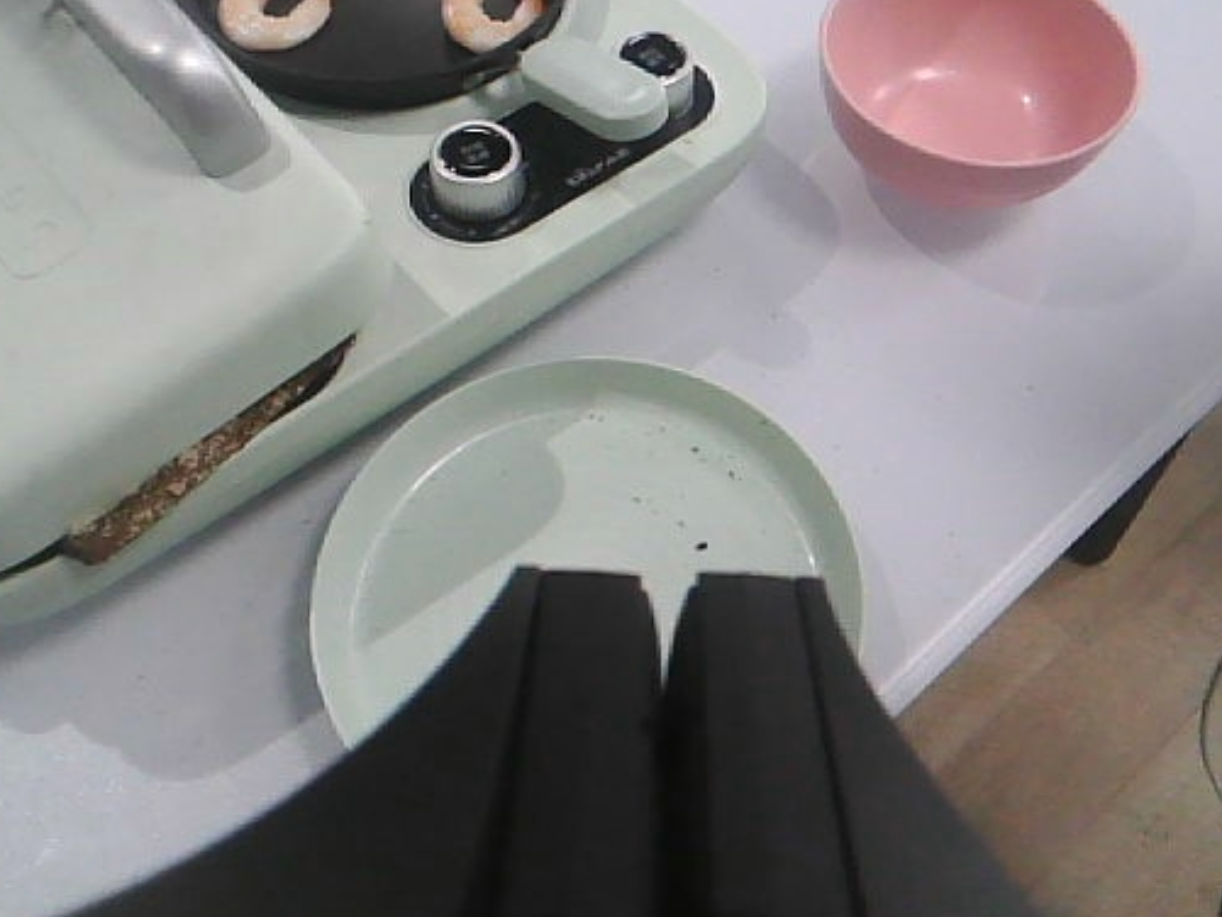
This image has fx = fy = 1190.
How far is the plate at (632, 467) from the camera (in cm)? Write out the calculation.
Actual size ≈ 18.0 cm
Edges: (315, 580), (822, 479)
Size in pixels = √((822 - 315)² + (580 - 479)²) = 517 px
Depth = focal length · actual size / size in pixels = 1190 · 18.0 / 517 = 41.4 cm
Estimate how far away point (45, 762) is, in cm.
38.3
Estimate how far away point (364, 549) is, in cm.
41.8
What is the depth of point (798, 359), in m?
0.486
